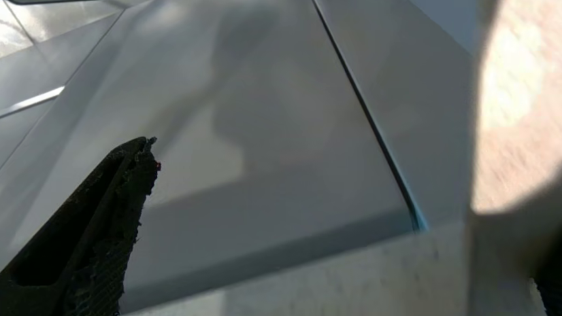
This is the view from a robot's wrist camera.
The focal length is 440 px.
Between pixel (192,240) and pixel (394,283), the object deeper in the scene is pixel (192,240).
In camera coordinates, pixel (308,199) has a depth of 22.1 cm.
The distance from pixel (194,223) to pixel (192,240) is 1.3 cm.
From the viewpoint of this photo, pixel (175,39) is 52.6 cm away.
